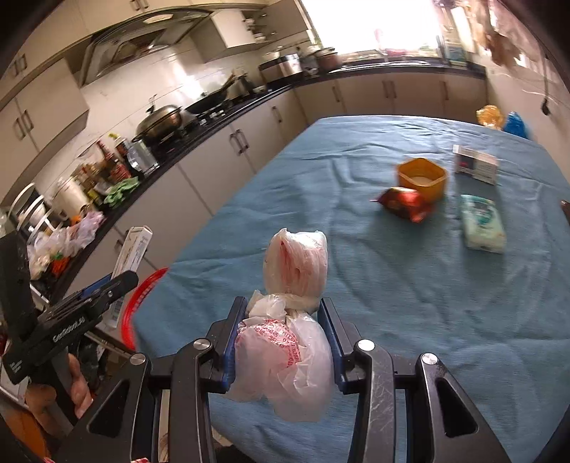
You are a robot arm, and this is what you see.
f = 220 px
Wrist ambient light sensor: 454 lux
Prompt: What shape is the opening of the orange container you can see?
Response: Its opening is roughly square with rounded corners.

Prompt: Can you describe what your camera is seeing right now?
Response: I see a kitchen with a large blue-covered surface holding a few small items, a plastic bag between dark gripper jaws in front, and a cluttered counter with cabinets along the left.

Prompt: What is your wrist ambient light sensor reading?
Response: My wrist ambient light sensor reads 454 lux.

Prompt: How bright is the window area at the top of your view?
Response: Very bright and overexposed.

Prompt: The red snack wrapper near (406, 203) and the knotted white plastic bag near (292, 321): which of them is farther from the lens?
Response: The red snack wrapper

